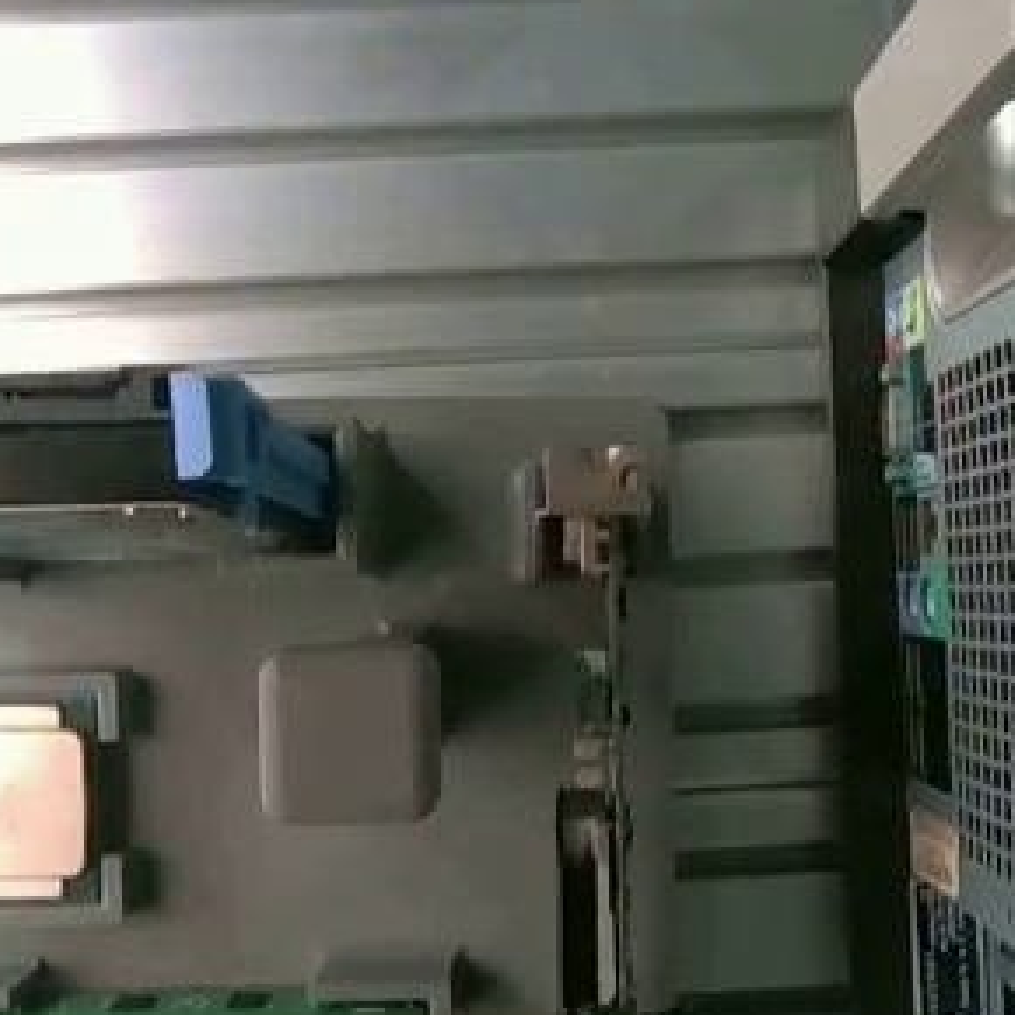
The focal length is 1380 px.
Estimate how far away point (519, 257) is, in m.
0.370
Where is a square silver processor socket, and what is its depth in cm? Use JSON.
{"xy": [1, 792], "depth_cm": 34.8}
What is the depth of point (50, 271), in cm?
36.8
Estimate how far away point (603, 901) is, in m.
0.294
